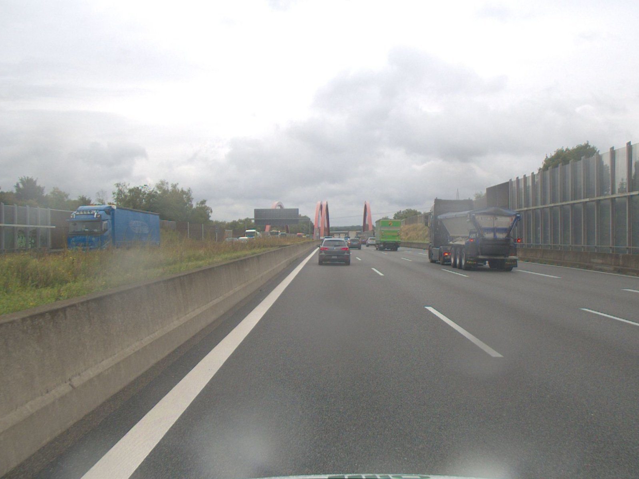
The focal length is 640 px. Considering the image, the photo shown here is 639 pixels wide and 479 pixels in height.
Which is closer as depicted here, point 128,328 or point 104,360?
point 104,360

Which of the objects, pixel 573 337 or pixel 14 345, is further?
pixel 573 337

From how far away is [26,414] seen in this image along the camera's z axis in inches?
180

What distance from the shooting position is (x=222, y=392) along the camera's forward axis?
6429 millimetres

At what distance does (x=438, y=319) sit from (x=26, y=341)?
8.37 meters

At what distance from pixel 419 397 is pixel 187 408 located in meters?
2.16

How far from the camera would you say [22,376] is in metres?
4.63

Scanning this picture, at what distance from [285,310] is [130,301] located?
20.9ft

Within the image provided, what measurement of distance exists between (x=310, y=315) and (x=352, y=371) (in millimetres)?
5409

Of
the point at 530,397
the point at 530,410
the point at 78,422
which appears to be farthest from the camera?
the point at 530,397

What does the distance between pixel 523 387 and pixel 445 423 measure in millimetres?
1758

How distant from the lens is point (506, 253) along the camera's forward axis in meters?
29.0

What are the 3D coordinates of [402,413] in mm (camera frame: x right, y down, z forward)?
(734, 1462, 5666)

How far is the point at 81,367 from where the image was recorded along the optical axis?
18.6ft

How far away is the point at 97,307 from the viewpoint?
6.21 metres

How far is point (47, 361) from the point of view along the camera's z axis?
502 cm

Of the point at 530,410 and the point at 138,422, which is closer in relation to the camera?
the point at 138,422

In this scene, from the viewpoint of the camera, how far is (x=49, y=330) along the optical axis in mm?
5142

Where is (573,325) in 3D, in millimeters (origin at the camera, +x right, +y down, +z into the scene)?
(4470, 1450, 11187)

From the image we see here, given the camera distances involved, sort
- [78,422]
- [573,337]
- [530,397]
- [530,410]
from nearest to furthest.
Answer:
[78,422]
[530,410]
[530,397]
[573,337]

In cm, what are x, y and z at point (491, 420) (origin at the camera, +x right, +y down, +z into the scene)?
(145, 145, 537)

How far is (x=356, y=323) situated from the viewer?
37.9 feet

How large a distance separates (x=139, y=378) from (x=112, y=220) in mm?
42798
